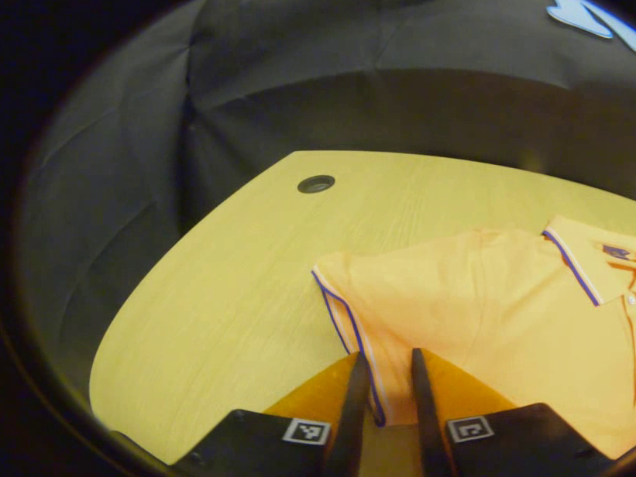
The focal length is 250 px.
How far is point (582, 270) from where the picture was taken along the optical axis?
0.107m

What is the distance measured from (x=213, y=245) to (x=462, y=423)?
27.5 centimetres

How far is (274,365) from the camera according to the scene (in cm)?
14.0

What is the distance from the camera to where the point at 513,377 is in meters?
0.087

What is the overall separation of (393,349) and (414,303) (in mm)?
37

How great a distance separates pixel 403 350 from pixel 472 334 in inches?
1.78

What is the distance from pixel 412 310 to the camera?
0.465 feet

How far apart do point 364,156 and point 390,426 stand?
37.4 centimetres

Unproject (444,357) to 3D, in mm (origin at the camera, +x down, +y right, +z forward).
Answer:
(83, 71, 117)

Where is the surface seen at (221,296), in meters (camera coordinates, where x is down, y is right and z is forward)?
(0.056, -0.088, 0.200)

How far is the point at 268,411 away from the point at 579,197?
0.406 metres

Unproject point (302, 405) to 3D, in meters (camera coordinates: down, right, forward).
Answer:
(0.078, -0.013, 0.081)

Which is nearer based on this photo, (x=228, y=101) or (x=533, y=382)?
(x=533, y=382)

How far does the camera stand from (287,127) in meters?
0.432

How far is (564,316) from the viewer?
0.095 meters

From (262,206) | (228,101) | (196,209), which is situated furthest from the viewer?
(196,209)

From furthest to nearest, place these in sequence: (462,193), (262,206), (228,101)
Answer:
(228,101)
(262,206)
(462,193)

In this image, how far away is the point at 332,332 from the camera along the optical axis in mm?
151

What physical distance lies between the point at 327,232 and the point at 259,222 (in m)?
0.088

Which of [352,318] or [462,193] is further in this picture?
[462,193]

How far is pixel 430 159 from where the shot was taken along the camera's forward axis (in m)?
0.310

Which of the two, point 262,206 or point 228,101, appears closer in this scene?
point 262,206

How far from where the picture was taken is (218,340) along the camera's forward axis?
0.166 metres
